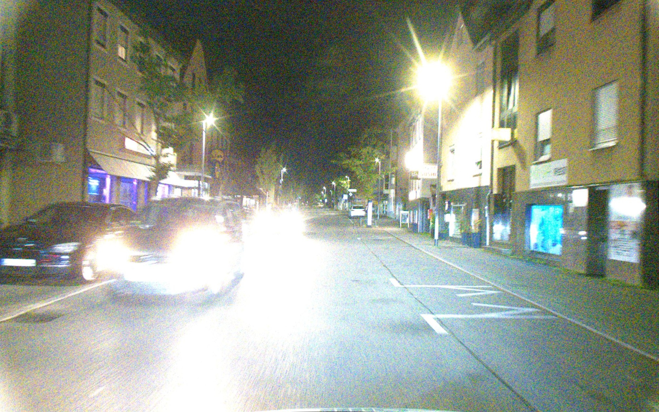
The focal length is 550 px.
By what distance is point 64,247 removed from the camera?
9.94 meters

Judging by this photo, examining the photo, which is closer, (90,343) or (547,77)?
(90,343)

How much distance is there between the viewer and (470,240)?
2187 cm

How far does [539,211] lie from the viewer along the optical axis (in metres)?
16.2

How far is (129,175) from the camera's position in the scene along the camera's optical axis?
24.0 metres

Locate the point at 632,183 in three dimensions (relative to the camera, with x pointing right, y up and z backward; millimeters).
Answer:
(6194, 375, -11543)

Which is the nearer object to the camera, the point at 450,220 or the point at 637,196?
the point at 637,196

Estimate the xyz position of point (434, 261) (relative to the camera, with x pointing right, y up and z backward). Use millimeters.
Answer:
(2842, -1614, -15888)

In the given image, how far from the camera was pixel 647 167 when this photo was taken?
11213 millimetres

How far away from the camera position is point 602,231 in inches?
522

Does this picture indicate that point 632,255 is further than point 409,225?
No

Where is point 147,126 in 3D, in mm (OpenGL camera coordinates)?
(-9351, 3623, -27609)

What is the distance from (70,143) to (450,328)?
18.6 metres

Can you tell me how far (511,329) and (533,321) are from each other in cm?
61

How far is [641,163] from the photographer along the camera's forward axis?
11468mm

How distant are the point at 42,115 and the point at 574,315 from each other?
2050 cm

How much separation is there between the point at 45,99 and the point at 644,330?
20.9m

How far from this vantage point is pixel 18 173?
2131cm

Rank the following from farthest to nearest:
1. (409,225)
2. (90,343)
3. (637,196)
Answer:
(409,225)
(637,196)
(90,343)

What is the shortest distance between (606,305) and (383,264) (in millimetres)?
6851

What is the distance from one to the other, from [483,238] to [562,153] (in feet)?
21.5

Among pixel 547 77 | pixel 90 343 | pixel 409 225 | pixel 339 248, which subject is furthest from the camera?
pixel 409 225

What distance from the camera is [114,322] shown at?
7.38 m
